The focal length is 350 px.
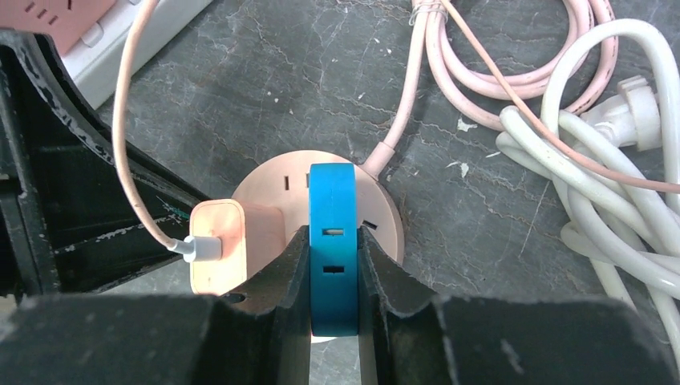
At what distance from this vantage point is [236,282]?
0.465 feet

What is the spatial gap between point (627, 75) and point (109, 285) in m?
0.272

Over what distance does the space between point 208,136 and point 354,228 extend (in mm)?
159

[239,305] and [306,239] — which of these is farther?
[306,239]

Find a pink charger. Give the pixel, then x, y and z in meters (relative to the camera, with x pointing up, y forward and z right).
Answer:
(232,241), at (-0.020, 0.144, -0.044)

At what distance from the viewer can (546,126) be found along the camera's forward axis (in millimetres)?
155

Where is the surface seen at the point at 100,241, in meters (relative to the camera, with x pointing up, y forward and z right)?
(-0.020, 0.144, -0.100)

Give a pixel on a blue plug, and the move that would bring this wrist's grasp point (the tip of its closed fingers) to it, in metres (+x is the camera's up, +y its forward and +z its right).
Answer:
(333, 200), offset (0.014, -0.030, 0.000)

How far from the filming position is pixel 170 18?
23.4cm

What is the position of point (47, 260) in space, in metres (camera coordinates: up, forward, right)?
(-0.025, 0.128, -0.108)

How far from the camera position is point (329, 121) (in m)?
0.216

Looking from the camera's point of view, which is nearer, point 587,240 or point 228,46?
point 587,240

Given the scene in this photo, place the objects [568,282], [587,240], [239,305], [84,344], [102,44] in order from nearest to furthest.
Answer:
1. [84,344]
2. [239,305]
3. [587,240]
4. [568,282]
5. [102,44]

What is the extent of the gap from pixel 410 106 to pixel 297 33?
0.305ft

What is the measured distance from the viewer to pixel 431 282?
0.193 meters

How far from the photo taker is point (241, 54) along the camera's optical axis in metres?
0.235

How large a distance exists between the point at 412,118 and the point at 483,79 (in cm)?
4.3

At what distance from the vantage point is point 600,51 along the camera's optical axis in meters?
0.183

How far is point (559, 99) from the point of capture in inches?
5.98
